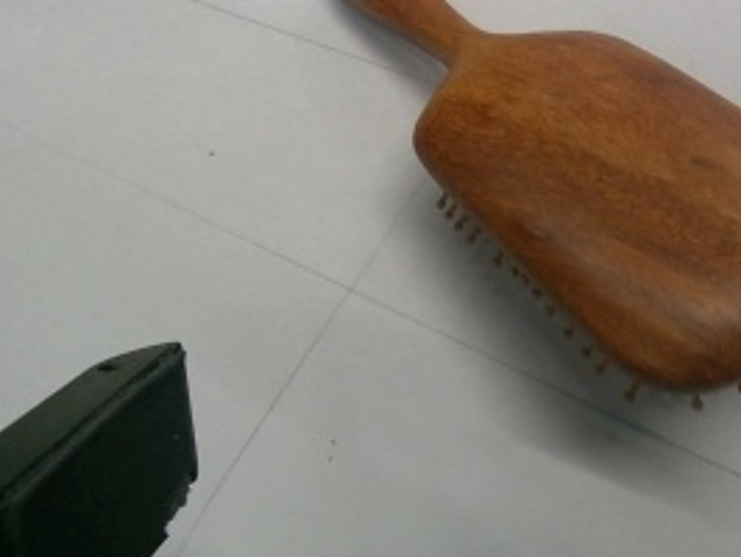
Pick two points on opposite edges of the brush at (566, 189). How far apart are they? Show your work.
Actual size: about 8.1 cm
Edges: (493, 263), (684, 72)
Size in pixels = sqrt((684 - 493)^2 + (263 - 72)^2) = 270 px
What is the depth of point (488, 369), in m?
0.192
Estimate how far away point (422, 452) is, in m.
0.183
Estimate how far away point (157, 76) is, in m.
0.253
